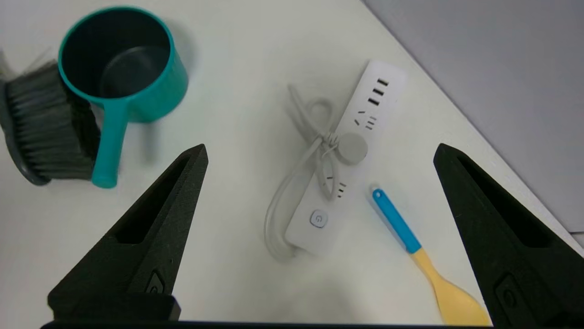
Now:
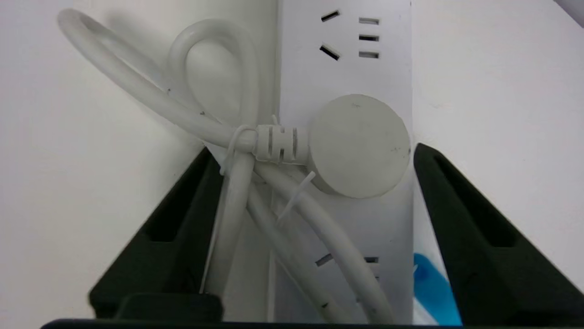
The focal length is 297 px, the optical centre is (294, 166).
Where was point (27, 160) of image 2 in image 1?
[257, 135]
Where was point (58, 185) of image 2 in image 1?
[265, 145]
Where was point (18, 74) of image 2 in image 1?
[260, 107]
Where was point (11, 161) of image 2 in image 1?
[253, 134]
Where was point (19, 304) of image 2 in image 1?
[245, 181]
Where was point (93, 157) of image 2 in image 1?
[279, 139]
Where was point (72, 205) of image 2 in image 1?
[268, 153]
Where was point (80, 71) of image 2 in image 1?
[280, 110]
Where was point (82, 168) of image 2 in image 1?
[274, 141]
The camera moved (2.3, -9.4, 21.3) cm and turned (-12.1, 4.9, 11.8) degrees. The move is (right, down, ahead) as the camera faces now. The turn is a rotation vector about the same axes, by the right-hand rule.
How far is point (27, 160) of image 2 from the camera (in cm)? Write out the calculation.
Same point in image 1: (257, 135)
Lens distortion: small
Without the rotation = (257, 135) rotated by (12.1, -4.9, -11.8) degrees = (216, 80)
Disparity in x = 216 - 27 = 189 px
Pixels from centre = 216 - 294 = -78 px
Depth = (focal length * move right - pixels from centre * move ahead) / disparity = (297 * 2.3 - (-78) * 21.3) / 189 = (683.1 - (-1661.4)) / 189 = 2344.5 / 189 = 12.4 cm
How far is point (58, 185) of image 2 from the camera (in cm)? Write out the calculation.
Same point in image 1: (265, 145)
Lens distortion: small
Without the rotation = (265, 145) rotated by (12.1, -4.9, -11.8) degrees = (227, 89)
Disparity in x = 227 - 58 = 169 px
Pixels from centre = 227 - 294 = -67 px
Depth = (focal length * move right - pixels from centre * move ahead) / disparity = (297 * 2.3 - (-67) * 21.3) / 169 = (683.1 - (-1427.1)) / 169 = 2110.2 / 169 = 12.5 cm
